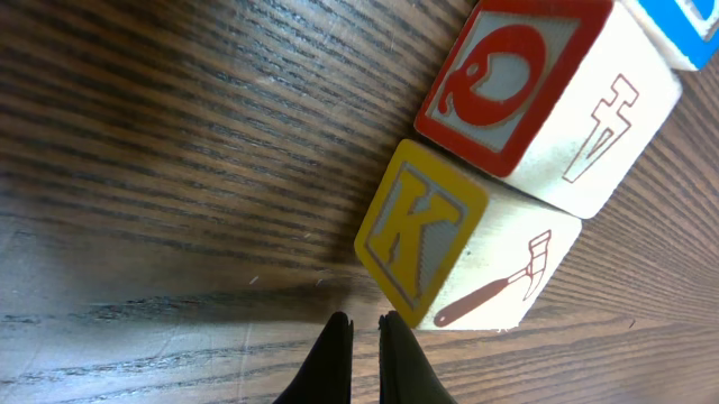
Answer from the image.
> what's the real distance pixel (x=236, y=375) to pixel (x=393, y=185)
6.5 cm.
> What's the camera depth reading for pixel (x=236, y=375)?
9.5 cm.
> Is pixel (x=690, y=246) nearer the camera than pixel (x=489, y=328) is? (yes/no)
No.
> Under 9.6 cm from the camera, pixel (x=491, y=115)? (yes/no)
Yes.
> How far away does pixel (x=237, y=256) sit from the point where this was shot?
7.9 cm.
